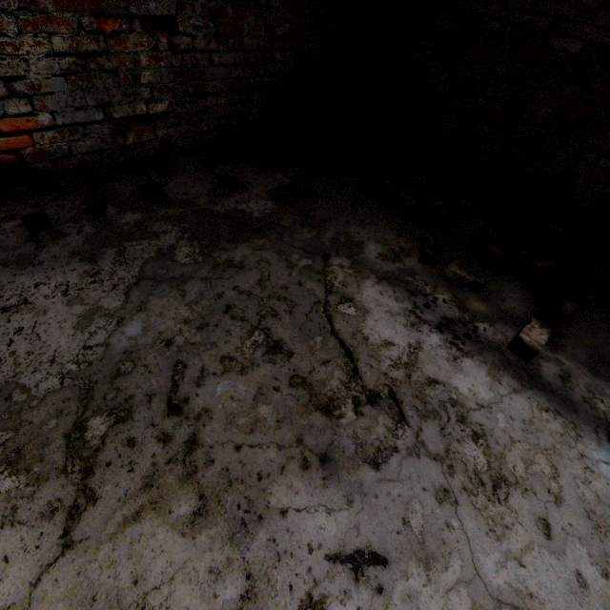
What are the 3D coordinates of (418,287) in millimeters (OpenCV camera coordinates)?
(744, -115, 1992)

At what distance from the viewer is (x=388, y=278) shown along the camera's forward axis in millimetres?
2006

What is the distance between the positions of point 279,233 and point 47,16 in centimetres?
179

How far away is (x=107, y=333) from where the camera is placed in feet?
4.79

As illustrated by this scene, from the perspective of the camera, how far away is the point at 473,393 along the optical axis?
1523 millimetres

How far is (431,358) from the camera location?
1.63 meters

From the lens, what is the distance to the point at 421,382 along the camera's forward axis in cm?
152

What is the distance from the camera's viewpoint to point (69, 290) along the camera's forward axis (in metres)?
1.59

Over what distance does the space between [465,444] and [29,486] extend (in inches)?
66.0

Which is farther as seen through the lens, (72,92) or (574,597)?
(72,92)

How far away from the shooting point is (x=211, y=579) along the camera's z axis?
951mm

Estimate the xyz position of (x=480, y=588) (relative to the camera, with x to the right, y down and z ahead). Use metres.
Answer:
(0.59, 0.95, 1.03)

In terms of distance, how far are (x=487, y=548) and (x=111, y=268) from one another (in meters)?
2.16

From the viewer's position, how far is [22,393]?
4.04 ft

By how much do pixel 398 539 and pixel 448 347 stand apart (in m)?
0.97

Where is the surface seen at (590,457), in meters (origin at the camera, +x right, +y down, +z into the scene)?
(1.30, 0.69, 1.39)

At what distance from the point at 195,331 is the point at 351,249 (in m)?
1.20

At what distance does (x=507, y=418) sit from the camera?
1456 millimetres

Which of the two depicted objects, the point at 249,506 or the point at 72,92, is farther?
the point at 72,92

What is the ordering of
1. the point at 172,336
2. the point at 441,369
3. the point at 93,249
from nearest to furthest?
the point at 172,336
the point at 441,369
the point at 93,249

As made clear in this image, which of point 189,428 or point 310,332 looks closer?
point 189,428

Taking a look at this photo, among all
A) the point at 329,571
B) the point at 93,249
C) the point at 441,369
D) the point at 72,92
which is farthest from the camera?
the point at 72,92

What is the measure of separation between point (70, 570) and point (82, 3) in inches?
111
